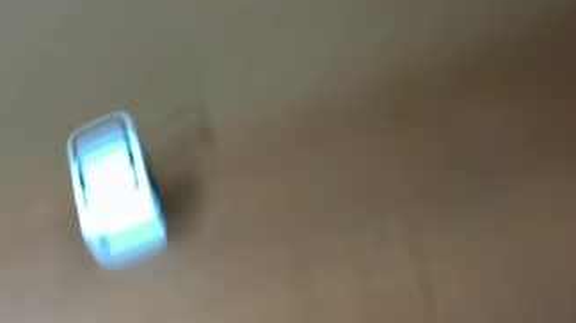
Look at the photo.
In this image, the depth of pixel (281, 116) is roughly 735 mm.
From the lens, pixel (18, 229) is about 721 mm away.
The distance between the lens and pixel (520, 38) is 713 mm.
Pixel (109, 89) lies at roughly 753 mm from the camera.
Pixel (381, 20) is at a depth of 760 mm.
As the crow flies, pixel (109, 89) to pixel (296, 238) is 348 mm.
